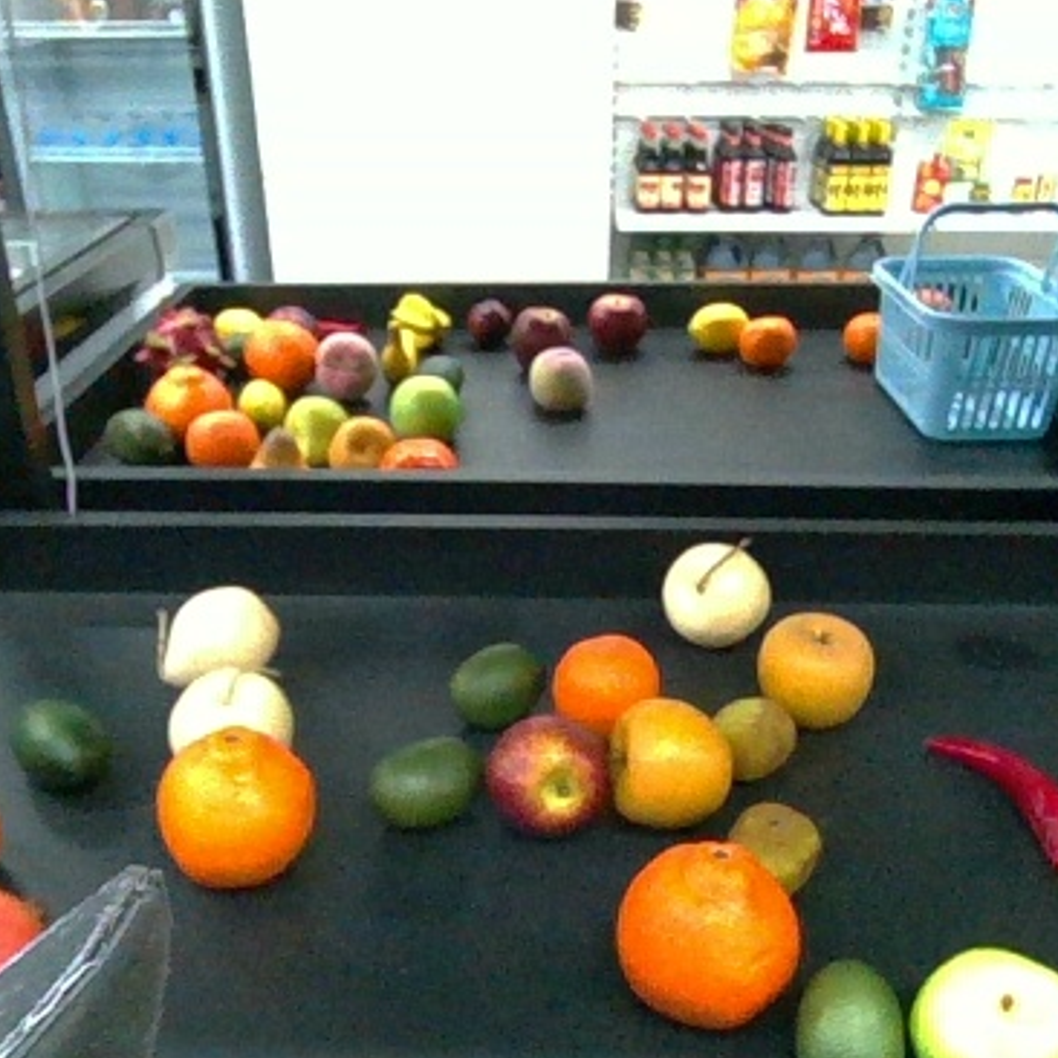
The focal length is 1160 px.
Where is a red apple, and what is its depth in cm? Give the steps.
Location: (542, 776)
Endpoints: (487, 776), (608, 776)
Size in the image = 608 − 487 = 121 px
Actual size ≈ 7.8 cm
Depth = focal length × actual size ÷ size in the image = 1160 × 7.8 ÷ 121 = 74.8 cm
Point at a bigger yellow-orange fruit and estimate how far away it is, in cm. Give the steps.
Location: (672, 767)
Endpoints: (611, 769), (732, 756)
Size in the image = √((732 − 611)² + (769 − 756)²) = 122 px
Actual size ≈ 7.9 cm
Depth = focal length × actual size ÷ size in the image = 1160 × 7.9 ÷ 122 = 75.1 cm
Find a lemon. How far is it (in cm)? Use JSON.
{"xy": [718, 328], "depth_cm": 168.2}
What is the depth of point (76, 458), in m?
1.34
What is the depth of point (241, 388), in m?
1.63
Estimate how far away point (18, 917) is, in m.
0.62
